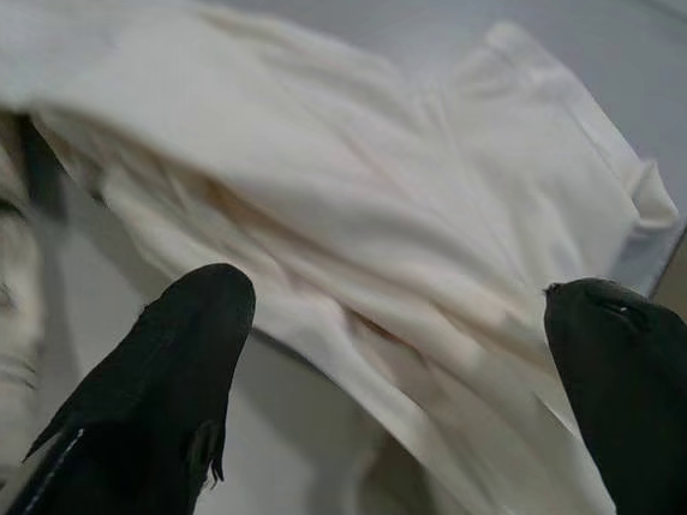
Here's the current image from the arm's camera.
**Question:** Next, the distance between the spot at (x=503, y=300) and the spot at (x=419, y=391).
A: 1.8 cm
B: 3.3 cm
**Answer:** B

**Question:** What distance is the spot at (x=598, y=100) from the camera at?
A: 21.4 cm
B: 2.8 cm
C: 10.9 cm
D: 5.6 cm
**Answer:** A

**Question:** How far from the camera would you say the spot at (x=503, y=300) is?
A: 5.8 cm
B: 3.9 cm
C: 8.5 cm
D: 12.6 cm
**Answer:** D

